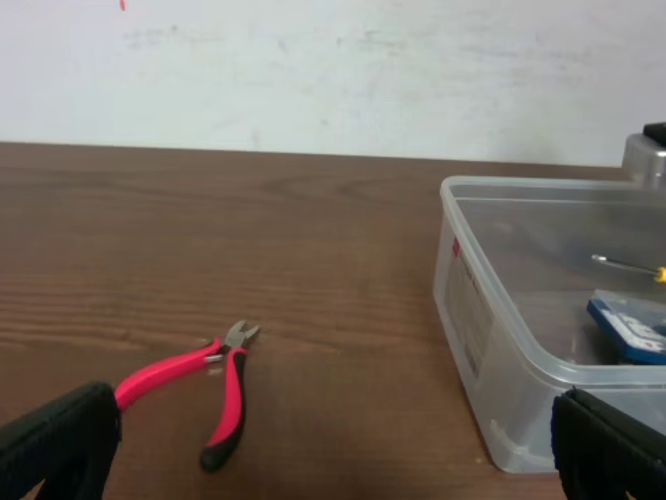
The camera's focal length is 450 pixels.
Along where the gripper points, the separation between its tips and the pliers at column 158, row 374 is 14.8 centimetres.
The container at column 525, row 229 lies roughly 30.1 centimetres from the fingertips.
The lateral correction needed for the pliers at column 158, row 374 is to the left.
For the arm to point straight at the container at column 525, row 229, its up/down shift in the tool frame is 6.8 centimetres down.
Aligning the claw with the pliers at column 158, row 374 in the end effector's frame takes 11.3 centimetres left and 12.1 centimetres down.
